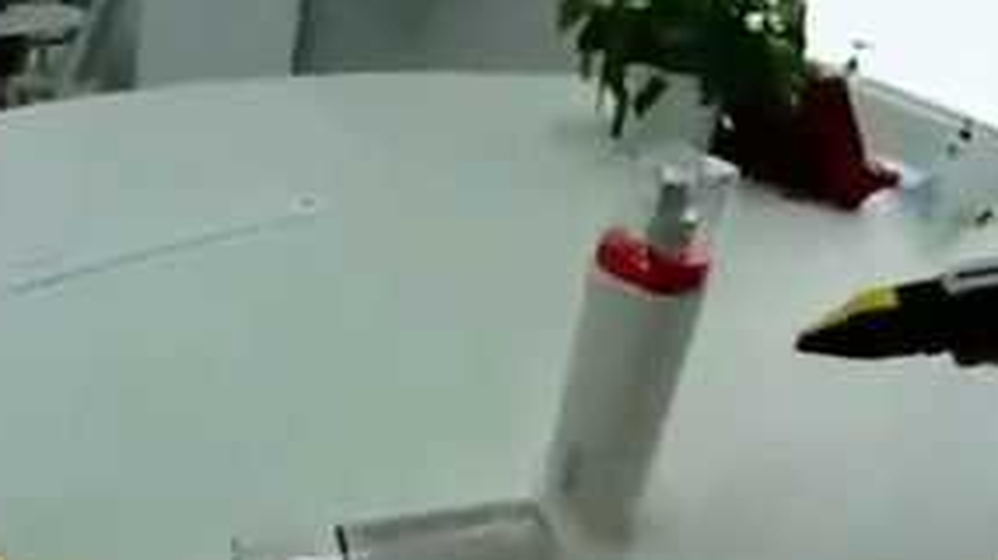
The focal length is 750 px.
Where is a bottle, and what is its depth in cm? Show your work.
Position in the image: (642, 299)
Edges: (579, 328), (687, 356)
Size in the image = √((687 − 579)² + (356 − 328)²) = 112 px
Actual size ≈ 4.4 cm
Depth = focal length × actual size ÷ size in the image = 750 × 4.4 ÷ 112 = 29.5 cm
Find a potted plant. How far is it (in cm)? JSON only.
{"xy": [702, 26], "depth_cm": 90.4}
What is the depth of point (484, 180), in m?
0.776
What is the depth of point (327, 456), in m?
0.338
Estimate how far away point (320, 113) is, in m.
0.912
